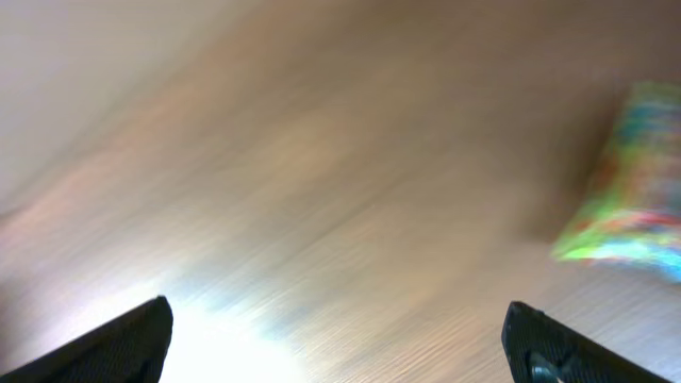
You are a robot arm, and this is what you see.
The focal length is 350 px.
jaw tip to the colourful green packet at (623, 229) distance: 24.5 cm
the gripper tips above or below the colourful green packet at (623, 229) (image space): below
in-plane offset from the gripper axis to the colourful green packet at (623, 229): 19.8 cm right; 5.2 cm down
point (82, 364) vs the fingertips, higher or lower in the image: lower
